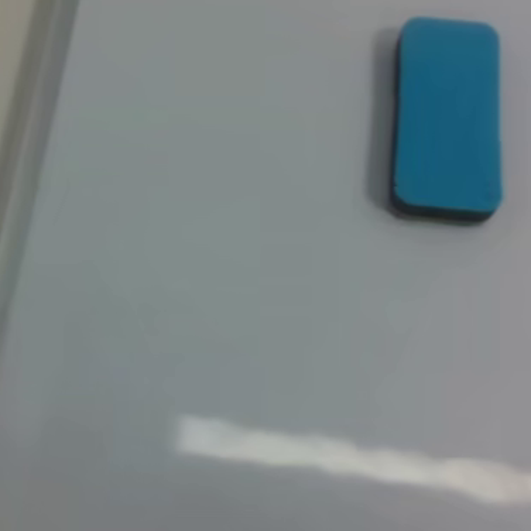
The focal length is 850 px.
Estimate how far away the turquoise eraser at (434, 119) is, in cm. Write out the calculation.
Actual size: about 4.9 cm
Endpoints: (396, 119), (499, 119)
Apparent size = 499 - 396 = 103 px
Distance = focal length * actual size / apparent size = 850 * 4.9 / 103 = 40.4 cm
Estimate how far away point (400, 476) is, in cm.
35.1
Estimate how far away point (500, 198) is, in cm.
40.0
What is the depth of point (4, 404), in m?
0.362
